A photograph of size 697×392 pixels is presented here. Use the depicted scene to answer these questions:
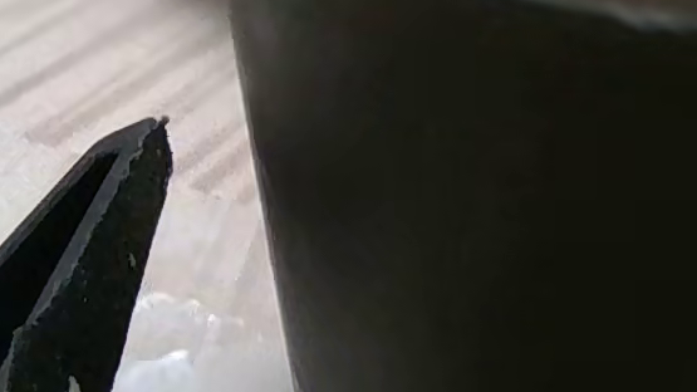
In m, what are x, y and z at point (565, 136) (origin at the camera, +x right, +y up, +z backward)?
(0.014, 0.004, -0.052)

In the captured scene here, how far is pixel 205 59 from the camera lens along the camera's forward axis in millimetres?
240

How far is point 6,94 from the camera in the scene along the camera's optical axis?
0.223 meters

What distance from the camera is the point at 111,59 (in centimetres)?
23.9

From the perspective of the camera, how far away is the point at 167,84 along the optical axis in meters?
0.229

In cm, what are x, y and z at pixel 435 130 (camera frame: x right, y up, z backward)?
(0.6, 0.5, -5.7)

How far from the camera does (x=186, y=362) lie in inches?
6.11

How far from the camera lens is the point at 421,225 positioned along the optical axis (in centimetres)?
6.2

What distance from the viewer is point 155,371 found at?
0.504ft

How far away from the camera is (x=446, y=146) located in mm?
57

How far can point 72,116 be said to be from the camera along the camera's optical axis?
0.709ft
